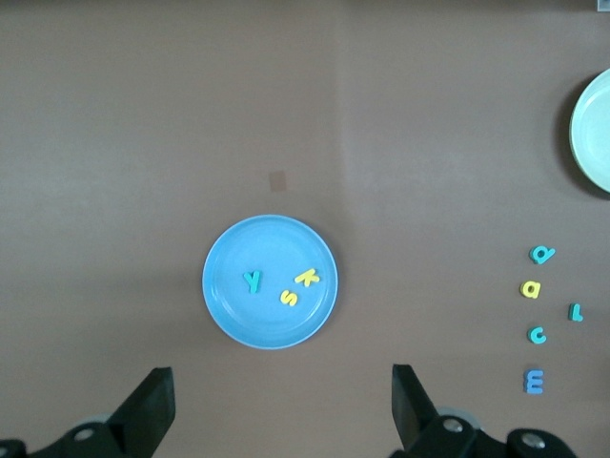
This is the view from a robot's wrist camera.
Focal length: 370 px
Depth of the spot at pixel (333, 91) from the viewer?

0.546 metres.

What's the depth to the spot at pixel (469, 191)?

0.555 metres.

What's the z-distance of the spot at pixel (92, 110) from the camera?

0.547 metres.

Please estimate how far the spot at pixel (469, 191) lies from the spot at pixel (572, 229).

0.170 metres.

What depth does the camera see the spot at pixel (389, 232) at?

0.558 metres.

Find the distance between the spot at pixel (154, 63) and the camera.

0.543 metres.

How far back from the lens is the spot at pixel (233, 437)?

0.574 metres.

Please determine how far apart the spot at pixel (333, 91) and the spot at pixel (233, 437) are.

0.553 metres.

